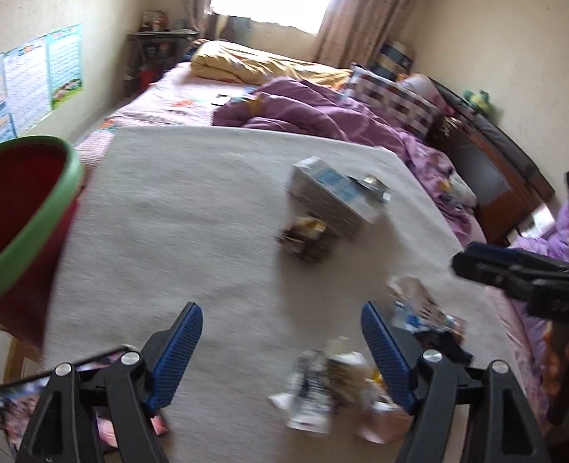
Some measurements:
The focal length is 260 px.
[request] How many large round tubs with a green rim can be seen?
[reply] One
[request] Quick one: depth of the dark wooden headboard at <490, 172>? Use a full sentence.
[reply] Relative to the camera, the dark wooden headboard at <490, 172> sits at a depth of 109.7 cm.
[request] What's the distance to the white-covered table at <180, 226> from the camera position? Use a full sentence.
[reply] The camera's distance to the white-covered table at <180, 226> comes out to 23.8 cm.
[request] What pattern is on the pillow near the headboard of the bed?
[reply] A checked pattern
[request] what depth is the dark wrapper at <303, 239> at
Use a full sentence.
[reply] Relative to the camera, the dark wrapper at <303, 239> sits at a depth of 23.1 cm.
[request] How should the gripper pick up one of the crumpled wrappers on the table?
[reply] Pinch it gently from above
